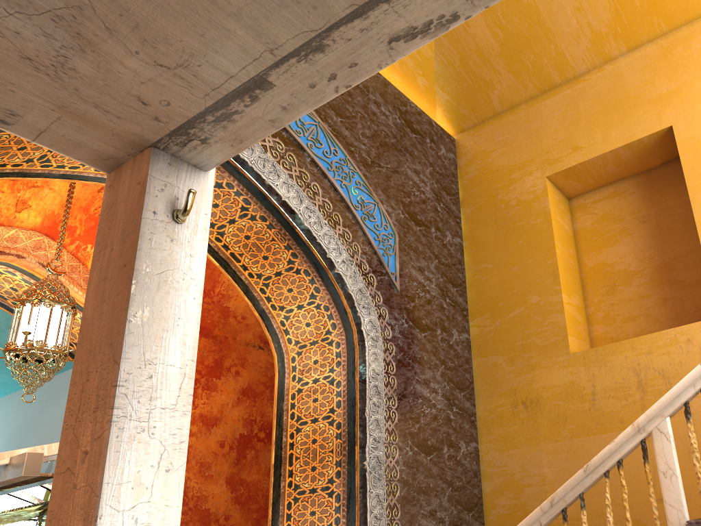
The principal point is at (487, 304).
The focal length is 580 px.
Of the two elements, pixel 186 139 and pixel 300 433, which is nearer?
pixel 186 139

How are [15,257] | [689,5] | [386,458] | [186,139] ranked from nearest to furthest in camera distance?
[186,139]
[386,458]
[15,257]
[689,5]

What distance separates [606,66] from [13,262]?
7062 millimetres

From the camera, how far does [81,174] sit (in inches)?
185

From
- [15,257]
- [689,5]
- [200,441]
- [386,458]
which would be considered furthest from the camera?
[200,441]

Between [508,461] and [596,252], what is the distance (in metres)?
2.90

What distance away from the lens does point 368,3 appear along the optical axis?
139 cm

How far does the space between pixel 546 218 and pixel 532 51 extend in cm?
211

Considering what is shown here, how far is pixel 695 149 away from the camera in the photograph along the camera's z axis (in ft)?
21.4

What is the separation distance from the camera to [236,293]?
8.17 m

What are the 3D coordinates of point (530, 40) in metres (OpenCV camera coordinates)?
(0.44, -3.27, 7.20)

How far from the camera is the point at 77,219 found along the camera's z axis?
6.42 meters

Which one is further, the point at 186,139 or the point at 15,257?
the point at 15,257

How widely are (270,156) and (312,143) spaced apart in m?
0.64

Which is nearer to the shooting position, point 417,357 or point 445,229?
point 417,357

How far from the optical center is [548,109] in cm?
776

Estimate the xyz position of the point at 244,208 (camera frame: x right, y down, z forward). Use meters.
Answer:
(-2.22, -0.86, 5.21)

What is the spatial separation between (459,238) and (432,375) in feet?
7.15

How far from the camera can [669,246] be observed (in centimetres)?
714

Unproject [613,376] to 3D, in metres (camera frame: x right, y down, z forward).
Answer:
(1.34, 0.77, 6.31)

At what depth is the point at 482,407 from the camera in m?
7.05

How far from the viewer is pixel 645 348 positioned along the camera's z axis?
6.20m

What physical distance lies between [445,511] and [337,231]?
3.08 meters
